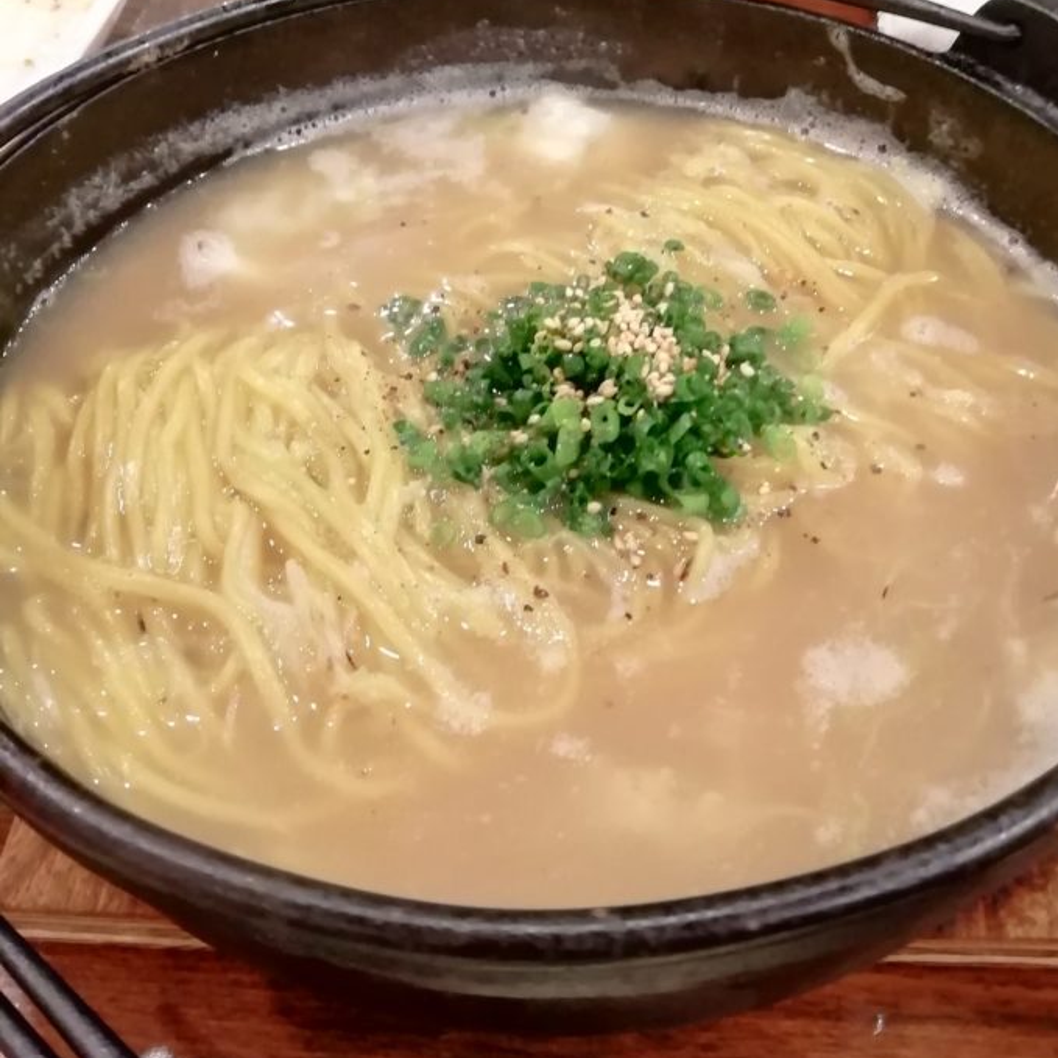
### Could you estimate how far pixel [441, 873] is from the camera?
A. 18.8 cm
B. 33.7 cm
B.

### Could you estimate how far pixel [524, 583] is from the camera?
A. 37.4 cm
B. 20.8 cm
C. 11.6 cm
A.

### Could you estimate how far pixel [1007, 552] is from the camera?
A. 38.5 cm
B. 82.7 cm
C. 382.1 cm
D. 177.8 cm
A.

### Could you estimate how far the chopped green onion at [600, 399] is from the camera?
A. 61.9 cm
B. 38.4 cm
B.

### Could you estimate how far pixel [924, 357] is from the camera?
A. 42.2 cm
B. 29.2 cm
A.

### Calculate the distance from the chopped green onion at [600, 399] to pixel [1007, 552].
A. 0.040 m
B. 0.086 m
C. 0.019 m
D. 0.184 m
B.

